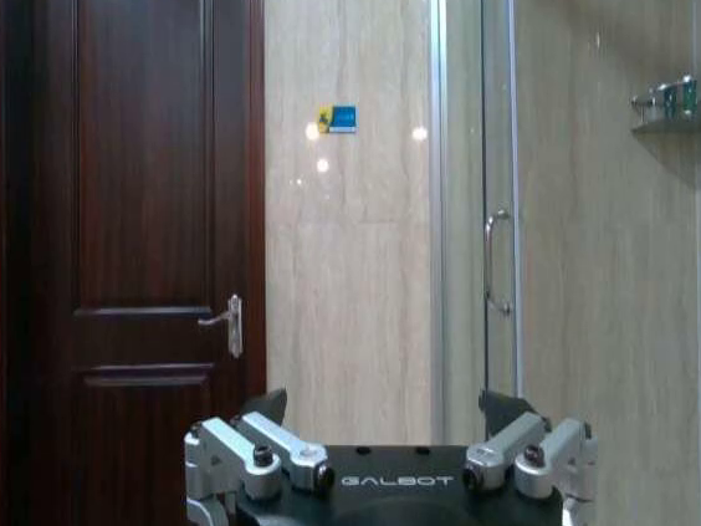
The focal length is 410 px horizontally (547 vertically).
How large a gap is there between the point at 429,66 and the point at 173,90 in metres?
0.820

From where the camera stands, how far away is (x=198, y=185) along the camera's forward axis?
131.5 centimetres

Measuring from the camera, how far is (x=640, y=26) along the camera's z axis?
128.5 centimetres

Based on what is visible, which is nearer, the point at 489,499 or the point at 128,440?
the point at 489,499

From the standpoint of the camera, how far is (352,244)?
1228 mm

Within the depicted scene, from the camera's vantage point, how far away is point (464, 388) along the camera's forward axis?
1.172 metres

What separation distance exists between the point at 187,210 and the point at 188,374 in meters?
0.392

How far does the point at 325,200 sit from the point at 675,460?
122.0 cm

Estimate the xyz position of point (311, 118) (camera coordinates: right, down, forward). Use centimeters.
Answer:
(-11.9, -33.0, 124.2)

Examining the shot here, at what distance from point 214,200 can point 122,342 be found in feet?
1.450

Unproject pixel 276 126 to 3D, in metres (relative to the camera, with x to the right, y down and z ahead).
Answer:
(-0.224, -0.312, 1.239)

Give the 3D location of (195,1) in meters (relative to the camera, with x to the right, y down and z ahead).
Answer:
(-0.502, -0.636, 1.330)

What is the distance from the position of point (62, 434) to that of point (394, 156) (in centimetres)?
122.3

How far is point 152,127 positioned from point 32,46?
409 millimetres

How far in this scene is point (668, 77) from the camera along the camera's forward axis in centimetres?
125.0

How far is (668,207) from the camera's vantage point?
1.252 meters

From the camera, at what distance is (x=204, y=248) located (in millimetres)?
1307

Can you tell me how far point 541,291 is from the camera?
1.242m

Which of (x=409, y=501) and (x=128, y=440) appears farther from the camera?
(x=128, y=440)

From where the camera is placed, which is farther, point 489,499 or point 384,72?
point 384,72

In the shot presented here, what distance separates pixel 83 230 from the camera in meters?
1.303
